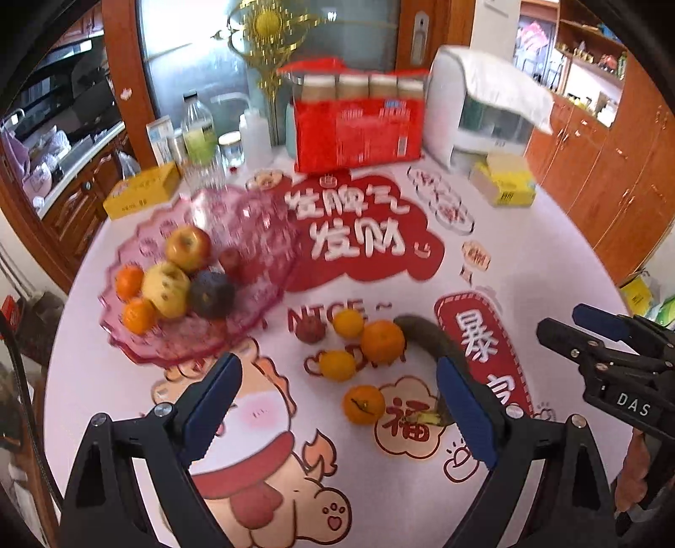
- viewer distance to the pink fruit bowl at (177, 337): 25.0cm.
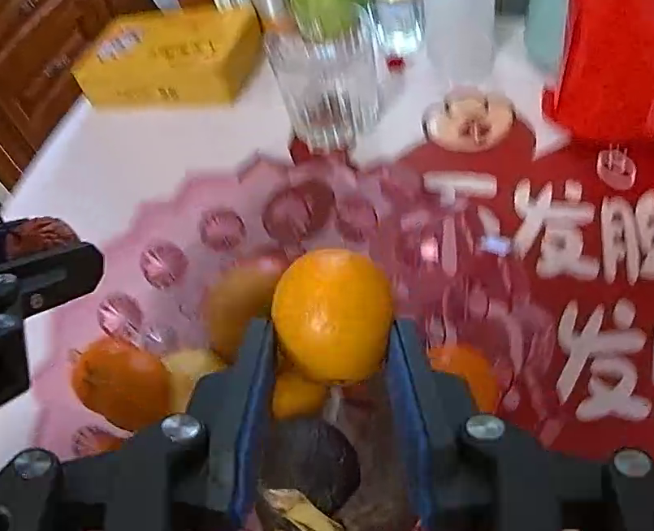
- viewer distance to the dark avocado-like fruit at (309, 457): 21.7cm.
